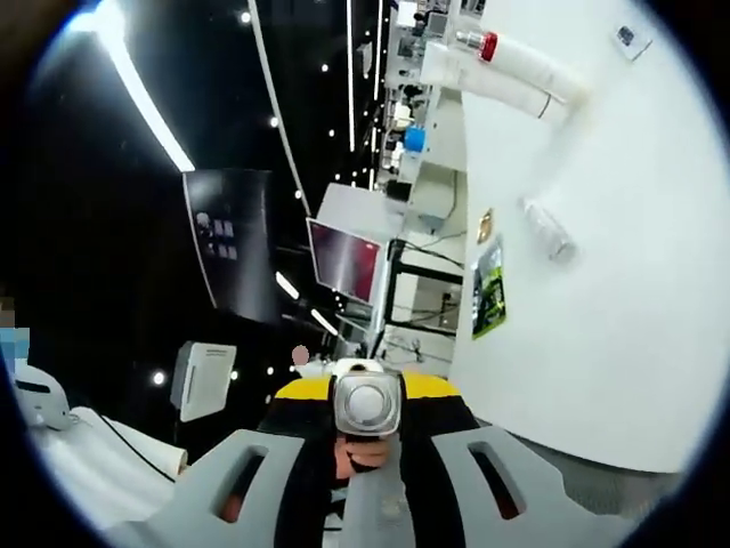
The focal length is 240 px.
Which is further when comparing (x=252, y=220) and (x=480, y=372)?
(x=252, y=220)

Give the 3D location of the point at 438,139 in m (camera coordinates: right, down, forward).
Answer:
(0.837, -1.519, 2.449)

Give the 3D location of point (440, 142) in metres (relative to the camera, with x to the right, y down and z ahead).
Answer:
(0.870, -1.502, 2.470)

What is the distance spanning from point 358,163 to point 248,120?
339.4 centimetres

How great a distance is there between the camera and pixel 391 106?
4738 millimetres

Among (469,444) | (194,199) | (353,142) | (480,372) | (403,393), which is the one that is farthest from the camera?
(353,142)

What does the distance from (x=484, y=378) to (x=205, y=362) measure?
2740 mm

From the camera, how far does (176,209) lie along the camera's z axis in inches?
67.74

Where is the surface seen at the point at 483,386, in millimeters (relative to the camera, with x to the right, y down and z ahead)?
(168, 169, 292)

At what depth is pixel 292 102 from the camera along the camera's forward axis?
112.10 inches

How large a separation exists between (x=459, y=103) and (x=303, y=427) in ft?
10.107

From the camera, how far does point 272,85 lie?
223.9cm

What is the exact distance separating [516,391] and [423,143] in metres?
3.107

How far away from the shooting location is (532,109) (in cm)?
18.7

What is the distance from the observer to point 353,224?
187.33 inches

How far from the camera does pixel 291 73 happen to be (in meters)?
2.485

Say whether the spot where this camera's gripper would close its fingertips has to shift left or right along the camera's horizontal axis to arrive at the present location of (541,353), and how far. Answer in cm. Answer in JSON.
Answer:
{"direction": "right", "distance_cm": 16.9}

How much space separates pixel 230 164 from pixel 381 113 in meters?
4.191

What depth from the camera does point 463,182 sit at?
10.593 ft

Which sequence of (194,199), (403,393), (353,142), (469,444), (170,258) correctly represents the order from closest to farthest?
(469,444)
(403,393)
(194,199)
(170,258)
(353,142)

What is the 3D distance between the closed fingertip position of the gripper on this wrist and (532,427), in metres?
0.183

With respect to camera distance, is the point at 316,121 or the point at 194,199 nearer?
the point at 194,199

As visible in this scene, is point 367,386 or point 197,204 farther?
point 197,204

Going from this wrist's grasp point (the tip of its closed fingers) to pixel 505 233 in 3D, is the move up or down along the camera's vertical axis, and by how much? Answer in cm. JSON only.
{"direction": "up", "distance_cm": 11.4}

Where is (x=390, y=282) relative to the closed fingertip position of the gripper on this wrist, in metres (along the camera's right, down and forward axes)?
(0.045, -0.024, 0.451)

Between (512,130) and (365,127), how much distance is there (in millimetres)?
5839

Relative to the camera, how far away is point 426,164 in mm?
3613
